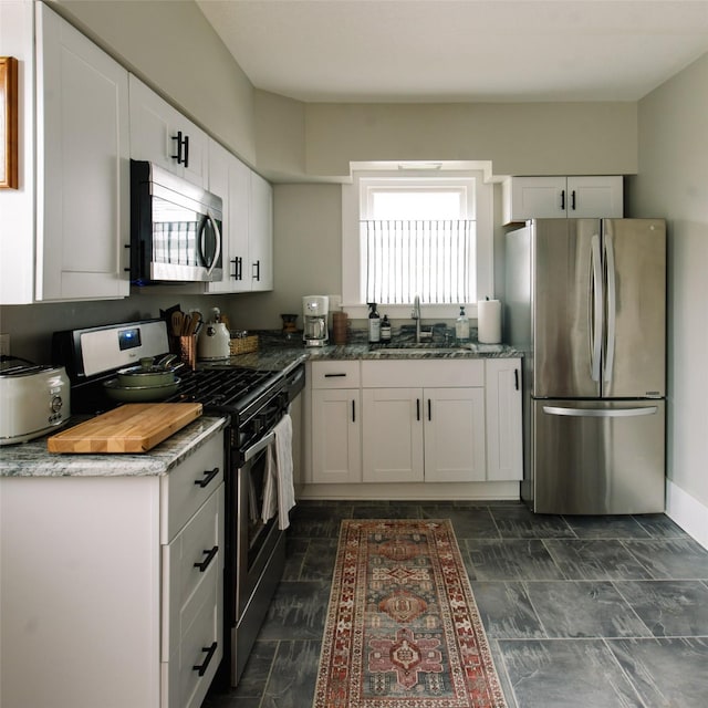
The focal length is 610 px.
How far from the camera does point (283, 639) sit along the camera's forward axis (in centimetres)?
227

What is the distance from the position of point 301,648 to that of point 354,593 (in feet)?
1.45

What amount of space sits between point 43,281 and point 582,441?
2.93 m

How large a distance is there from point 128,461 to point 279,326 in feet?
9.81

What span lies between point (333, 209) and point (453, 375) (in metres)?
1.52

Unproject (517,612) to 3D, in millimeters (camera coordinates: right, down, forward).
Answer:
(656, 1039, 2461)

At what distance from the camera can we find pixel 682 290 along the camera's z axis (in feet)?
10.9

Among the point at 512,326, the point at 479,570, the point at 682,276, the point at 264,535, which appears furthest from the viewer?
the point at 512,326

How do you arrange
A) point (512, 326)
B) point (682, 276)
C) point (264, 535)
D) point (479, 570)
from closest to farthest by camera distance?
point (264, 535), point (479, 570), point (682, 276), point (512, 326)

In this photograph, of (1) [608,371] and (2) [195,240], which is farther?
(1) [608,371]

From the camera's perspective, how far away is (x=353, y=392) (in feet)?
12.2

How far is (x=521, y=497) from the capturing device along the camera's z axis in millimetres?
3785

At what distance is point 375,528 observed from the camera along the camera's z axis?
3.36 m

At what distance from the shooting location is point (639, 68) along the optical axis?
10.8 feet

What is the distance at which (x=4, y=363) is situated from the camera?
1735mm

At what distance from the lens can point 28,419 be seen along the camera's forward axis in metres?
1.53

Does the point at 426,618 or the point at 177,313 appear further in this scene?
the point at 177,313

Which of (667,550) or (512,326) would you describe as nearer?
(667,550)

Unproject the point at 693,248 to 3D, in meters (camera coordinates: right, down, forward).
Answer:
(1.78, -0.56, 3.22)

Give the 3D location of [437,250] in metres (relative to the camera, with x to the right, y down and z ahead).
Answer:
(0.60, -0.74, 4.37)

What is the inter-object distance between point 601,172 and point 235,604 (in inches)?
133

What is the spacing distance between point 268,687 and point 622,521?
232cm

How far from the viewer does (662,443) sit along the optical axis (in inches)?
137
